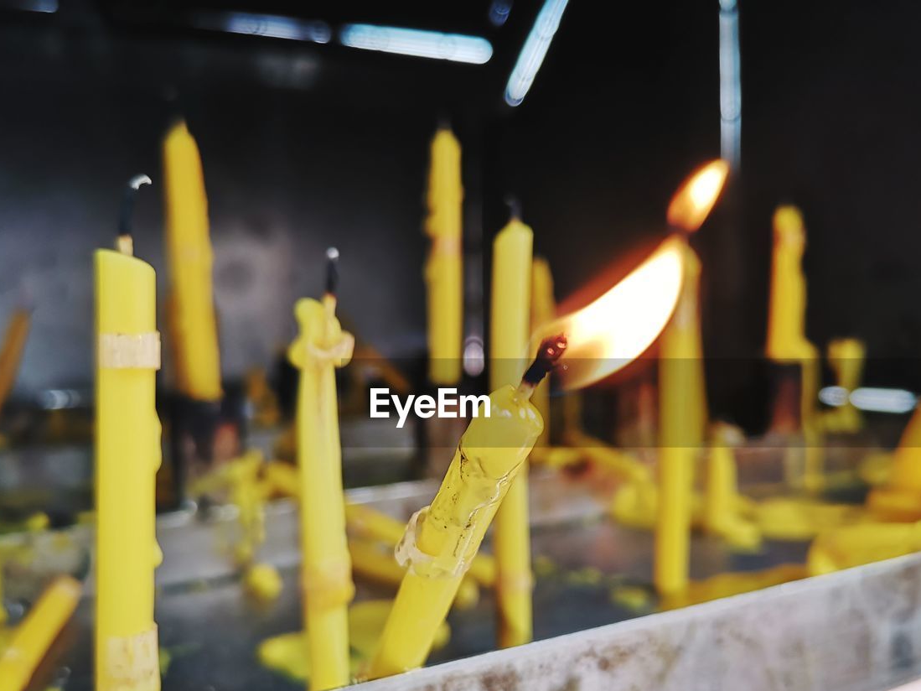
Question: Between the bent candle at pixel x=322, y=490 and the blurred candle in background at pixel x=683, y=384, which is nearer the lens?
Answer: The bent candle.

Question: Which is farther out, the spot at pixel x=194, y=393 or the candle flame at pixel x=618, y=320?
Answer: The spot at pixel x=194, y=393.

Question: In three-dimensional space, how far apart are the spot at pixel x=194, y=393 and the blurred candle in background at pixel x=683, y=384?
Answer: About 15.9 centimetres.

Question: Kindly provide the distance between the spot at pixel x=119, y=620 and the bent candle at pixel x=322, y=490.
Answer: About 4.6 centimetres.

